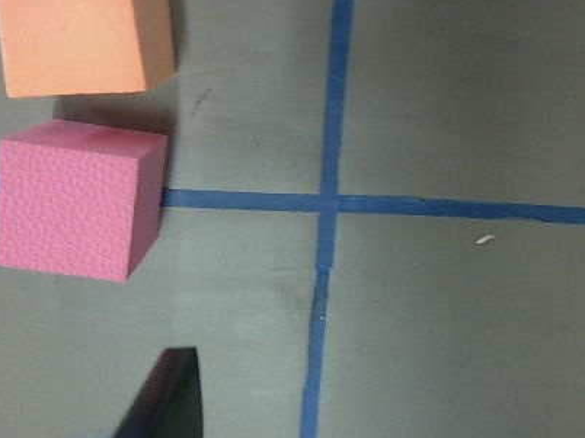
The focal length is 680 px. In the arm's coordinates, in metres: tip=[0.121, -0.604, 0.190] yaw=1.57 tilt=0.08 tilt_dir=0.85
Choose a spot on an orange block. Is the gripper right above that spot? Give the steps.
Orange block: at (79, 3)
Spot straight below the gripper: (361, 162)
Offset right in the picture ~ -0.114 m
Offset up in the picture ~ 0.084 m
Picture right, in the arm's axes = (cos(yaw), sin(yaw)) = (cos(1.57), sin(1.57)) = (0.001, 1.000)
Picture up, in the arm's axes = (-sin(yaw), cos(yaw)) = (-1.000, 0.001)
Move = offset right * picture right + offset up * picture up = -0.114 * (0.001, 1.000) + 0.084 * (-1.000, 0.001) = (-0.084, -0.114) m
Goal = tip + move = (0.121, -0.604) + (-0.084, -0.114) = (0.037, -0.718) m
Distance to move = sqrt((-0.084)**2 + (-0.114)**2) = 0.142 m
Lined up (within 0.02 m)? 0.142 >= 0.02, so no
